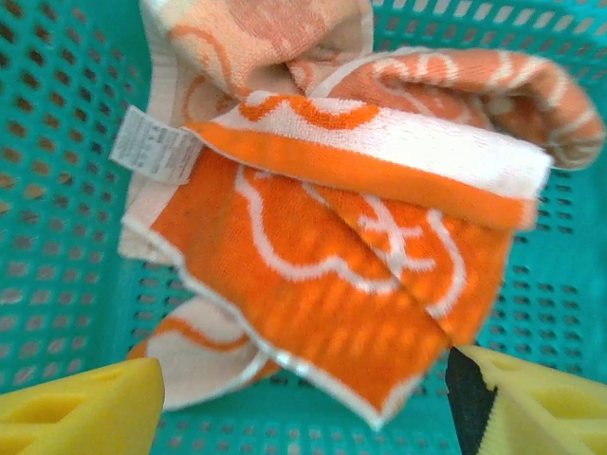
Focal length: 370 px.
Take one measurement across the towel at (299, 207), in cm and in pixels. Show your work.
Physical size ≈ 19.4 cm
Edges: (133, 192), (522, 228)
Size in pixels = √((522 − 133)² + (228 − 192)²) = 391 px
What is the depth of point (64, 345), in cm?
16.9
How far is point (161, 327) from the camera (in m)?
0.182
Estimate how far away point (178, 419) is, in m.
0.180
